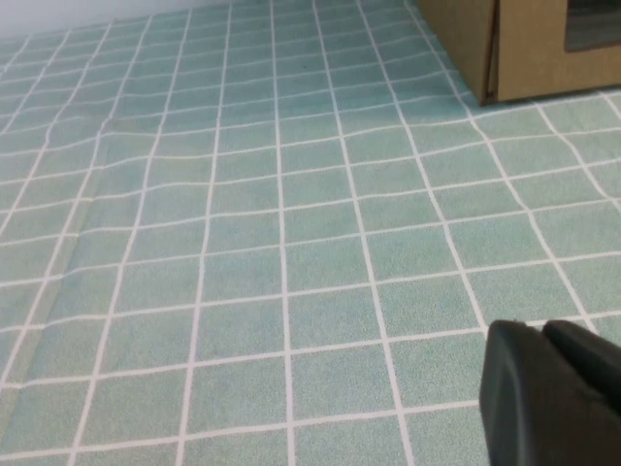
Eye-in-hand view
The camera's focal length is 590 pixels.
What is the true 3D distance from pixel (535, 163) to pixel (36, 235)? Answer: Around 323 millimeters
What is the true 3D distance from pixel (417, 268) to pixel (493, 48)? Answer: Around 189 millimeters
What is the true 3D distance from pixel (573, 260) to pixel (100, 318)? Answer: Around 251 millimeters
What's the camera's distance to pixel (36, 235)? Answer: Around 383 millimeters
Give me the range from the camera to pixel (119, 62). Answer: Around 591 millimeters
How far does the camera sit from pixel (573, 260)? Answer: Around 308 millimeters
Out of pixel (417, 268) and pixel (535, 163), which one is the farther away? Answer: Pixel (535, 163)
